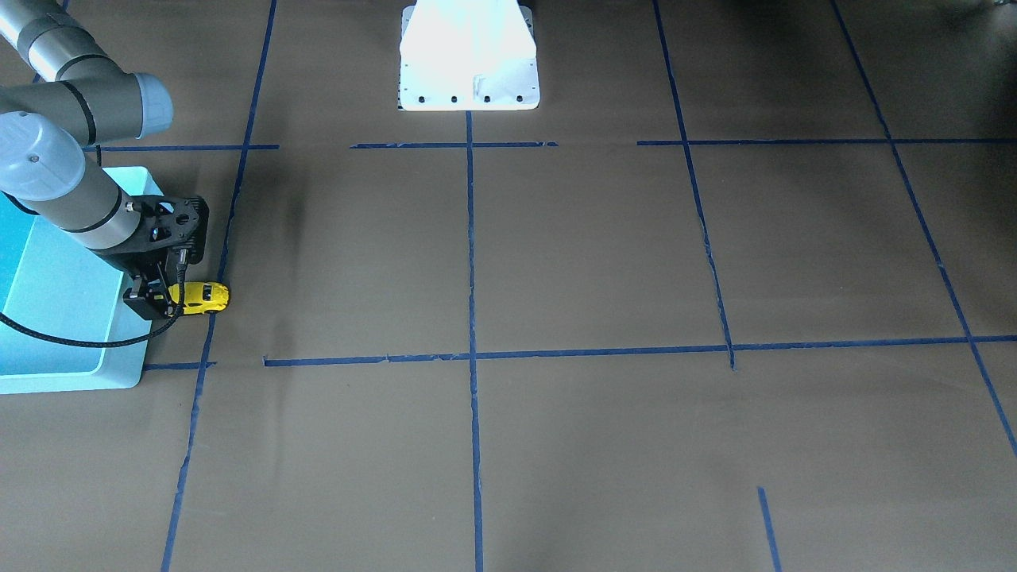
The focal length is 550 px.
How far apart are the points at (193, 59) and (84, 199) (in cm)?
62.8
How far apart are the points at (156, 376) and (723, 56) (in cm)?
116.7
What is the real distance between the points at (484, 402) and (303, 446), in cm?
26.0
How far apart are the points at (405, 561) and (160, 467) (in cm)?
36.2
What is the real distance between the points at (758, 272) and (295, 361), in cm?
75.4
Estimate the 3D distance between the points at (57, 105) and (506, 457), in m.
0.678
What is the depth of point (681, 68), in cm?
109.0
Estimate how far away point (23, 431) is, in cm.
75.8
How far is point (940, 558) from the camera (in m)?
0.750
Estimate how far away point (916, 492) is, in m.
0.777
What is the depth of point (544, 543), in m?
0.731
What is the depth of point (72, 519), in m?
0.722
